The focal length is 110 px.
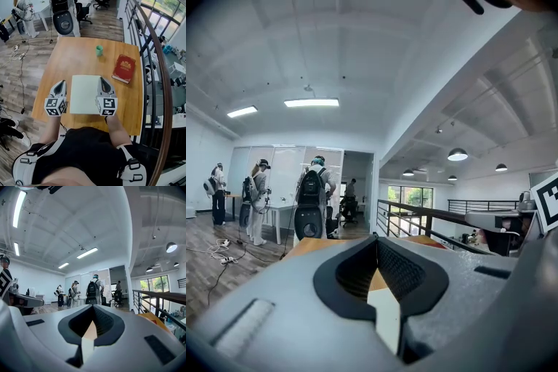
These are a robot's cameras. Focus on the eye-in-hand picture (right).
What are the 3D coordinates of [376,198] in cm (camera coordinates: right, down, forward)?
(11.0, 35.7, 303.9)

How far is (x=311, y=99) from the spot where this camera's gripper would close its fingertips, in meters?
2.55

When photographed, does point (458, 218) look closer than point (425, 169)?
Yes

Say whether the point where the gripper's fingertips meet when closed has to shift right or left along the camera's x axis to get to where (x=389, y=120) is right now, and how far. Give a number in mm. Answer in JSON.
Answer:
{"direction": "right", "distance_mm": 441}

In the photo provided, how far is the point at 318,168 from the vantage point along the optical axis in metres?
1.42

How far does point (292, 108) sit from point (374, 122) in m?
2.57

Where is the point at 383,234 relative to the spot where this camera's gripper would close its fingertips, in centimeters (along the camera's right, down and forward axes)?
(28.6, 127.1, 272.2)

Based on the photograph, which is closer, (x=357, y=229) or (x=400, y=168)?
(x=357, y=229)

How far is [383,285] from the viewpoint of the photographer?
36.0cm

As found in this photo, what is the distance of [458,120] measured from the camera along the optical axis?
2594 millimetres

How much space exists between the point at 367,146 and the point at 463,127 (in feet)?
11.42

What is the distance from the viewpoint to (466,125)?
272.0 centimetres

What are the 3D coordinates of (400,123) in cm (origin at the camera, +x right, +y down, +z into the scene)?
(52.6, -117.3, 182.0)

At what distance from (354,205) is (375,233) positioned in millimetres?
1091

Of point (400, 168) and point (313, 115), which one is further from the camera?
point (400, 168)

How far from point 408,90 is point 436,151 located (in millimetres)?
4237

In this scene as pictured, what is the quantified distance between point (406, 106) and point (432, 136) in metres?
2.79

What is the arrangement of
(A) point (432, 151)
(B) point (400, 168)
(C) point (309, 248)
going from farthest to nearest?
(B) point (400, 168)
(A) point (432, 151)
(C) point (309, 248)

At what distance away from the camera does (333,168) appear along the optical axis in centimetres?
290.5

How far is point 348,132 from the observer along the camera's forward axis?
302.9 centimetres

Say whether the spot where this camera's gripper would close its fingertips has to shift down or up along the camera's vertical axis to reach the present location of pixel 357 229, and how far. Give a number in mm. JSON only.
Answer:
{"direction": "down", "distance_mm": 1315}

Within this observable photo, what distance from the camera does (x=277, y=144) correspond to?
2619 millimetres

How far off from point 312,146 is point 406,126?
257.3cm

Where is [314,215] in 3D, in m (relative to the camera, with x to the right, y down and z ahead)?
(-0.707, 0.361, 1.239)

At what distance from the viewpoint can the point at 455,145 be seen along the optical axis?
13.050ft

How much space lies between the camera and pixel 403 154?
541.3 cm

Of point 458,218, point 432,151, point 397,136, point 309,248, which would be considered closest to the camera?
point 309,248
